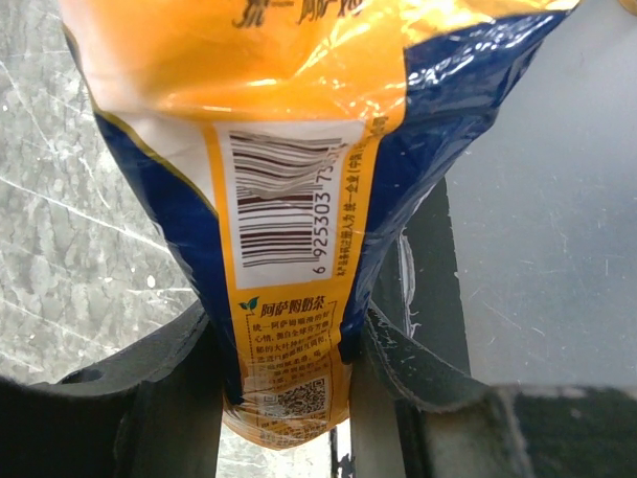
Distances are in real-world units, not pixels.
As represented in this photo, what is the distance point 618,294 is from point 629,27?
1.291 feet

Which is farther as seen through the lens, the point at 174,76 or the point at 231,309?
the point at 231,309

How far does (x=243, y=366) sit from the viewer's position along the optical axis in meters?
0.10

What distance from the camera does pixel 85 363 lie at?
0.968 ft

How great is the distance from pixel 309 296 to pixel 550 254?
1.384ft

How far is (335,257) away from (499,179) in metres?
0.42

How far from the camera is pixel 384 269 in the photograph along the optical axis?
1.250 ft

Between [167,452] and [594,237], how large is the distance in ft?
1.64

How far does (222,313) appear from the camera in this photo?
0.274 feet

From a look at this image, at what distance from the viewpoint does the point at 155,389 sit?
0.225 ft

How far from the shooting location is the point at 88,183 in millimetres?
333

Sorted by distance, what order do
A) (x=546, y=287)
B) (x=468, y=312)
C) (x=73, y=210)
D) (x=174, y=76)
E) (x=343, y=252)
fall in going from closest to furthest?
1. (x=174, y=76)
2. (x=343, y=252)
3. (x=73, y=210)
4. (x=468, y=312)
5. (x=546, y=287)

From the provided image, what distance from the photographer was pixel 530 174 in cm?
46.6

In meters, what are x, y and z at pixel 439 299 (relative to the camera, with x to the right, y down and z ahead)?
(0.103, 0.052, 0.385)

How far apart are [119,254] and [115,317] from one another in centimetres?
4.5

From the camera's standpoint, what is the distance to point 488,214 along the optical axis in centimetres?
43.2

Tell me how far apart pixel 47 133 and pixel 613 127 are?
0.59 metres

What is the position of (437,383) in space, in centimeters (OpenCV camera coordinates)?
(2.0, 2.4, 7.4)

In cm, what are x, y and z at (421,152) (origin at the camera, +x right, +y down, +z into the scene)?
(1.4, -1.2, 6.4)

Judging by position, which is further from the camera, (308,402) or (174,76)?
(308,402)

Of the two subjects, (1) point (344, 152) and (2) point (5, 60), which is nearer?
(1) point (344, 152)

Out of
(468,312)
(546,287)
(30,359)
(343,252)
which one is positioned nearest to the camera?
(343,252)

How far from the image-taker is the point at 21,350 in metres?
0.29
